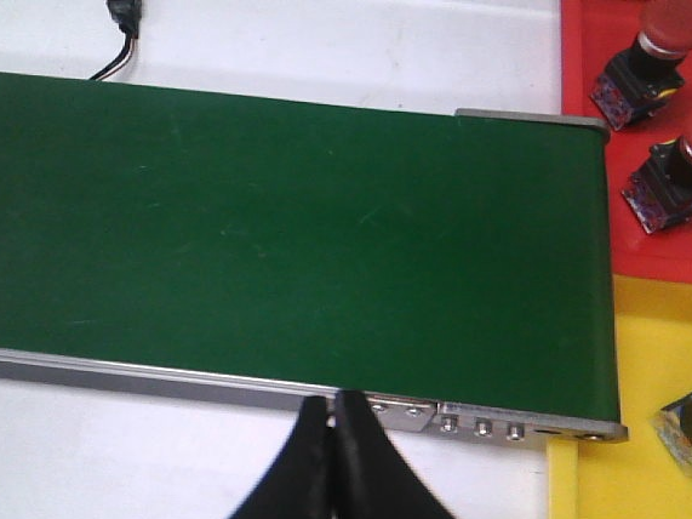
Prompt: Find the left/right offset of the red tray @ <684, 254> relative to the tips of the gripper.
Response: I'd say 0.199 meters to the right.

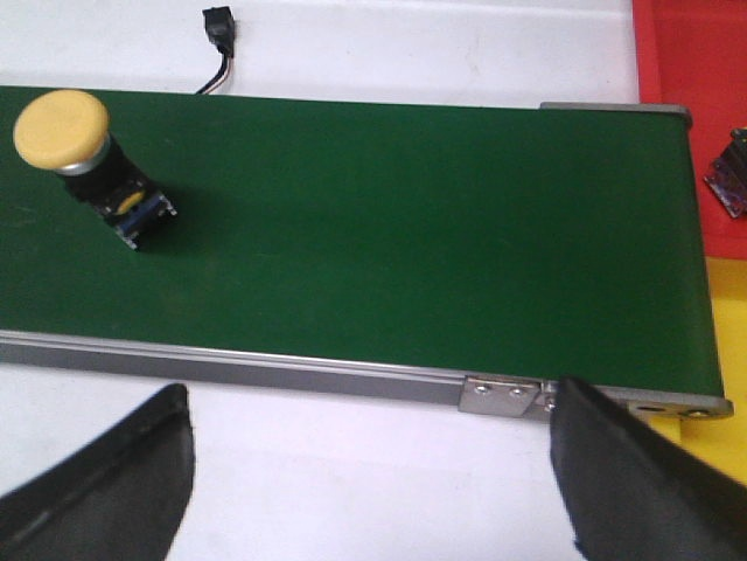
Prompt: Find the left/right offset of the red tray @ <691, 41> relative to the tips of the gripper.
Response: I'd say 0.223 meters to the right.

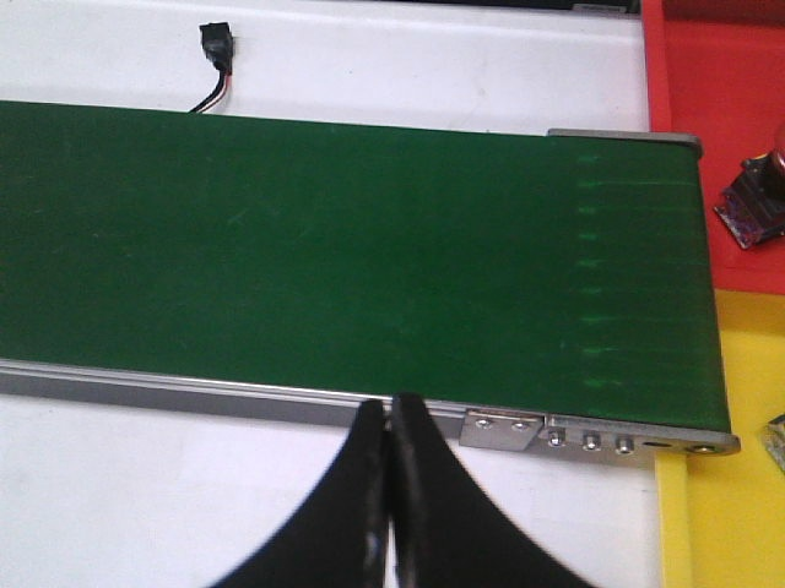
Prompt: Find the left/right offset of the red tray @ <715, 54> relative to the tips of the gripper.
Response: I'd say 0.224 meters to the right.

